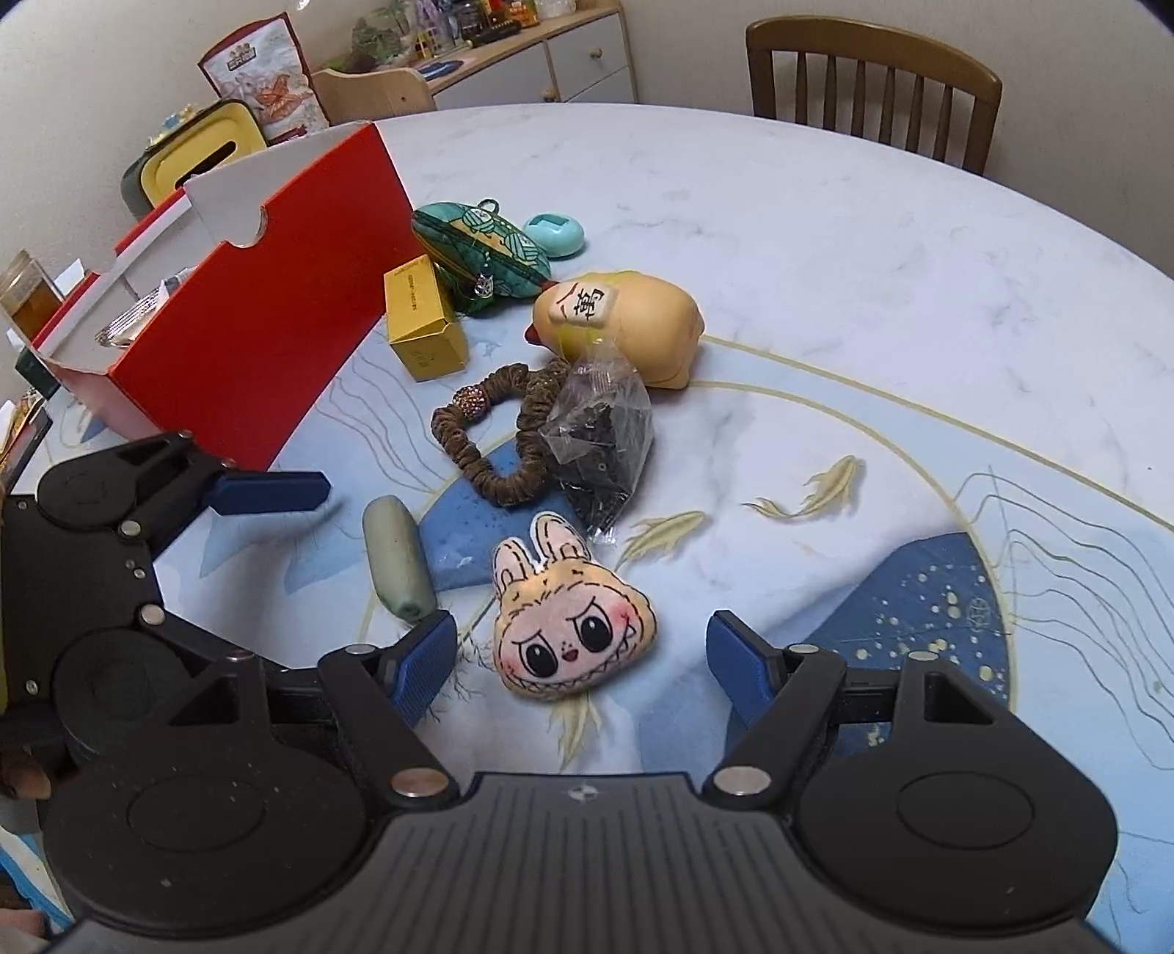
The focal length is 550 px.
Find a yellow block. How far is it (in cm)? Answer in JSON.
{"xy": [425, 336], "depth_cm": 24.7}
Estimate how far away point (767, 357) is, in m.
0.240
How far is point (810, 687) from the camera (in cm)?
7.8
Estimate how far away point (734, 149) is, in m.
0.363
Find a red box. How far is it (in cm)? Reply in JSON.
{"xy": [271, 312], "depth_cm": 24.0}
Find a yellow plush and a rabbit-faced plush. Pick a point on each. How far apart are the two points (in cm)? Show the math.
Yellow plush: pixel (654, 323), depth ~ 20.4 cm
Rabbit-faced plush: pixel (572, 624), depth ~ 15.4 cm
Offset across the image ~ 10.7 cm
Depth offset = 20.4 - 15.4 = 5.0 cm
Total distance = sqrt(offset across the image**2 + depth offset**2) = sqrt(10.7**2 + 5.0**2) = 11.8 cm
